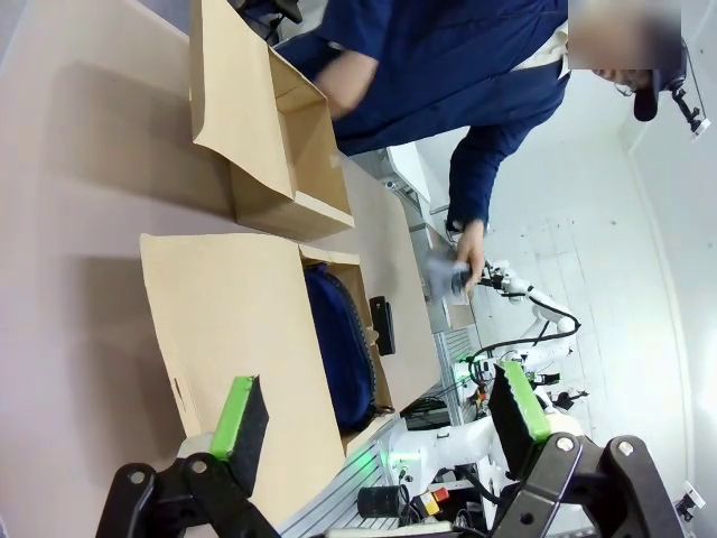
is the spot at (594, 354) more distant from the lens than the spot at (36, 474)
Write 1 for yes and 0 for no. 1
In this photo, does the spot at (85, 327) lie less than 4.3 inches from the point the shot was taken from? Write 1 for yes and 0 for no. 0
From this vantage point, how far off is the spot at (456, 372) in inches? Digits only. 99.8
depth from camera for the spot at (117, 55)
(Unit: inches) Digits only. 13.3
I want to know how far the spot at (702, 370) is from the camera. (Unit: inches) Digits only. 100.6
